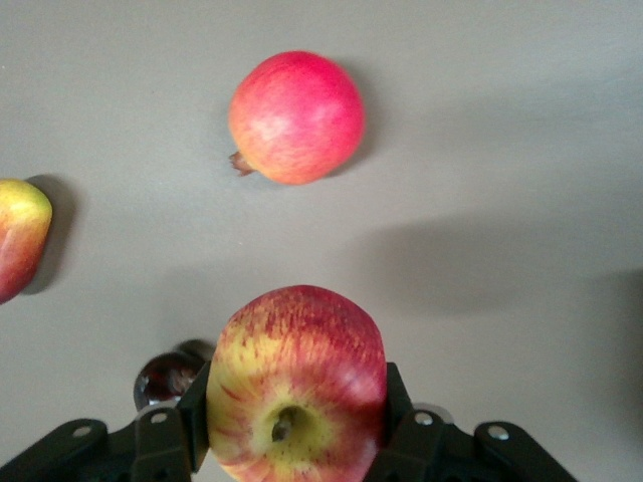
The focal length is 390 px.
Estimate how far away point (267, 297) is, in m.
0.15
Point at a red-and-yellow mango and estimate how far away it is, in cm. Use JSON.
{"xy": [20, 237], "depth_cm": 28.8}
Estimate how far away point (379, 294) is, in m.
0.29
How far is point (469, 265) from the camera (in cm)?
27.5
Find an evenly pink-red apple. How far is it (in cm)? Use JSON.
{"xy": [296, 117], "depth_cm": 20.0}
